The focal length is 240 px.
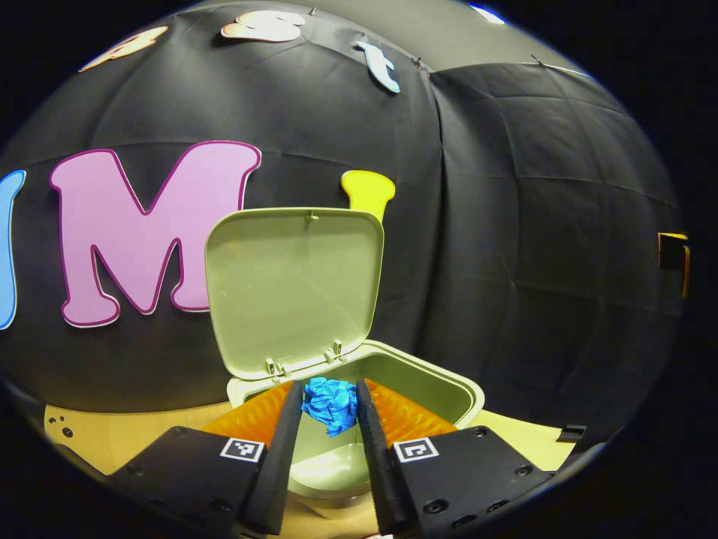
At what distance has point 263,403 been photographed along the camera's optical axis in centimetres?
9.7

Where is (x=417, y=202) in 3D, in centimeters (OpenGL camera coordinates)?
(16.0, 20.1, -60.2)

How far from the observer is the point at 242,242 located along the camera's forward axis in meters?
0.18

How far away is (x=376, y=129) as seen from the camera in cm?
46.2

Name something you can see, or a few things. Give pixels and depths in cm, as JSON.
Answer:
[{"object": "open bin", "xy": [460, 389], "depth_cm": 19.3}]

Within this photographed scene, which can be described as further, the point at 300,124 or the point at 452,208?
the point at 452,208

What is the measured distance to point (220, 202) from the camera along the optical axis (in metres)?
0.29

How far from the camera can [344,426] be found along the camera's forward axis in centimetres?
10.5

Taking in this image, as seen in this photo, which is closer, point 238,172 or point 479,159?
point 238,172

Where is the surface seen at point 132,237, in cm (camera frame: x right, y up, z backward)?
(-29.4, 5.2, -20.5)

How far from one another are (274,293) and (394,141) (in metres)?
0.51

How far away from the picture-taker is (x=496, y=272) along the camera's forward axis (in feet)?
2.09

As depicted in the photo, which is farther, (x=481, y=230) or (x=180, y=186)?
(x=481, y=230)

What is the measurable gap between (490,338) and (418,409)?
0.69m

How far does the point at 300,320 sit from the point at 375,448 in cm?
18.3

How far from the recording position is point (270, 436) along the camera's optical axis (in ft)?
0.22

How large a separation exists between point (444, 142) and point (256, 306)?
2.635 ft

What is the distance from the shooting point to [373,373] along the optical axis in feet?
0.94
